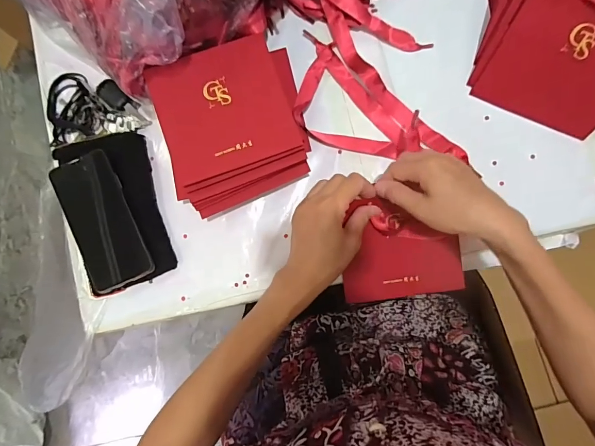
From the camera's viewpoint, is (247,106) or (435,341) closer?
(247,106)

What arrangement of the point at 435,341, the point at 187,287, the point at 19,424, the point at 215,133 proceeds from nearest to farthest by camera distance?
the point at 215,133 → the point at 187,287 → the point at 435,341 → the point at 19,424

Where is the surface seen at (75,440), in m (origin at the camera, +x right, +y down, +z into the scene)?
(-0.819, 0.800, 1.305)

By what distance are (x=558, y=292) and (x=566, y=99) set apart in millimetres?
236

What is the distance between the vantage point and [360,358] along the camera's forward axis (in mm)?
436

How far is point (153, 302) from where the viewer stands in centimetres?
46.0

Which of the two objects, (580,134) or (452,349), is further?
(452,349)

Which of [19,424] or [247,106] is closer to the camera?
[247,106]

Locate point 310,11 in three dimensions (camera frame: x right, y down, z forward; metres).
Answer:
(0.016, -0.264, 0.443)

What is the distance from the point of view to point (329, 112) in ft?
1.473

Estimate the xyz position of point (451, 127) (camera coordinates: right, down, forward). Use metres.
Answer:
(0.189, -0.116, 0.434)

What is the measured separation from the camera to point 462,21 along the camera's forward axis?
43.8 centimetres

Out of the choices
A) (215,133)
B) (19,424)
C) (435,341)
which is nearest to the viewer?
(215,133)

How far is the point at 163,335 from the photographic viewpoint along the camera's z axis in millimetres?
1291

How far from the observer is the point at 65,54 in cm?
48.1

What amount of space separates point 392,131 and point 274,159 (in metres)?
0.154

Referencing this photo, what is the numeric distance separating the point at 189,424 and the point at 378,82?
0.421 metres

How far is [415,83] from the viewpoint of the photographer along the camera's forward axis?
44.3cm

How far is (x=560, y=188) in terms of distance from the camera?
42.0 centimetres

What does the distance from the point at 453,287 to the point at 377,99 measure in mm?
246

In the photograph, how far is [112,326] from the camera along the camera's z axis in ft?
1.519

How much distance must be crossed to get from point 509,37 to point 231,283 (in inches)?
16.76

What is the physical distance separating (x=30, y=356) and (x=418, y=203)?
57.3 cm
